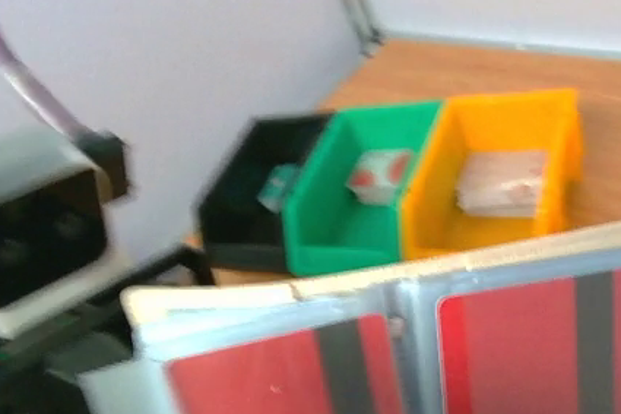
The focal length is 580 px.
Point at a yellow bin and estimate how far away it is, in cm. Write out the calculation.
Position in the image: (515, 120)
Opposite edges: (413, 179), (580, 167)
Span in the image = √((580 − 413)² + (179 − 167)²) = 167 px
Real span ≈ 14.8 cm
Distance from the camera = focal length × real span / span in the image = 580 × 14.8 / 167 = 51.4 cm
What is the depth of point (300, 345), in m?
0.136
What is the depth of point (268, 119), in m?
0.655
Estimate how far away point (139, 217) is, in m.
0.739
